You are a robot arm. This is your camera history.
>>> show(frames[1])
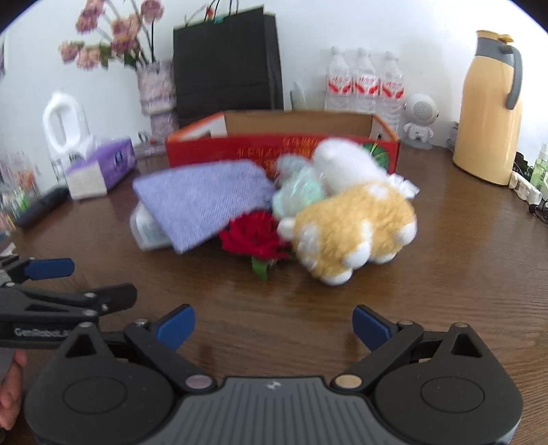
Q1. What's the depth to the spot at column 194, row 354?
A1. About 153mm.

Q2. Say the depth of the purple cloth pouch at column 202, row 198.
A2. About 222mm.

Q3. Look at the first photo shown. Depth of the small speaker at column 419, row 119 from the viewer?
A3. About 466mm.

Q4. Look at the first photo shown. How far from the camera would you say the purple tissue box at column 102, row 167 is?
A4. About 360mm.

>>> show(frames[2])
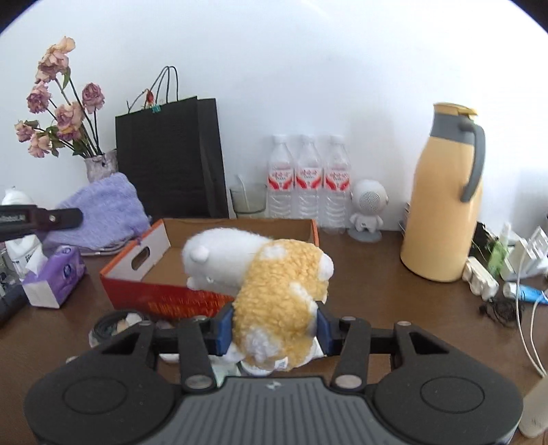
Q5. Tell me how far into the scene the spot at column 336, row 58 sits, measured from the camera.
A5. About 443mm.

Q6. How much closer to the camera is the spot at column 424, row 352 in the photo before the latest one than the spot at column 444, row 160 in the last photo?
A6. 253mm.

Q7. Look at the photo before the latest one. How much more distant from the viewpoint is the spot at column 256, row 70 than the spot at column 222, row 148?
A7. About 135mm.

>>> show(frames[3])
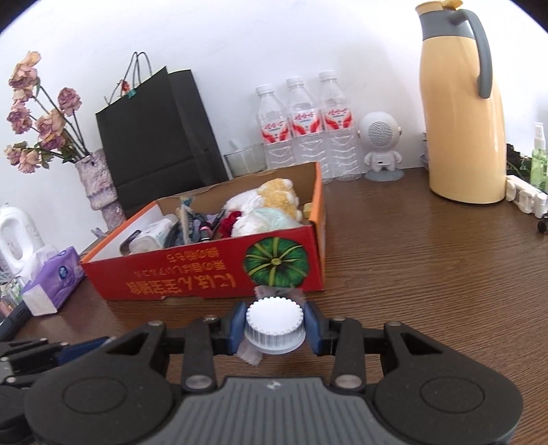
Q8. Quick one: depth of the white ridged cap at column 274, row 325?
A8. About 120mm.

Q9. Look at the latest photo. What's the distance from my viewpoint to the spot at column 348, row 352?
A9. About 71mm.

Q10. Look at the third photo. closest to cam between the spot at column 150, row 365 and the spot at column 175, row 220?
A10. The spot at column 150, row 365.

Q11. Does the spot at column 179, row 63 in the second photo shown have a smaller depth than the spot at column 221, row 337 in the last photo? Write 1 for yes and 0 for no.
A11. 0

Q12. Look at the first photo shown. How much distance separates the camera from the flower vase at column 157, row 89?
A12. About 529mm.

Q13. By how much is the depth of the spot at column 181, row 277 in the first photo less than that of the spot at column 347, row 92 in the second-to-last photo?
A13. 267mm.

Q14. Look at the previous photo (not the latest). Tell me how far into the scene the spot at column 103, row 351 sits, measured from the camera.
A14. About 64mm.

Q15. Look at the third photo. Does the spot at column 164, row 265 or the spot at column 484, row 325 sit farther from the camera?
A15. The spot at column 164, row 265.

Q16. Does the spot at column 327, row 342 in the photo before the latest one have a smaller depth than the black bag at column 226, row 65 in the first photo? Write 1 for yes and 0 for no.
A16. 1

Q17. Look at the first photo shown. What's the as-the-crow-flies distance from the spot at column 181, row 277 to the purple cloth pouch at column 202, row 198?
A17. About 73mm.

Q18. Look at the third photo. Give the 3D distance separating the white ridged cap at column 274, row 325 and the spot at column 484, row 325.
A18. About 167mm.

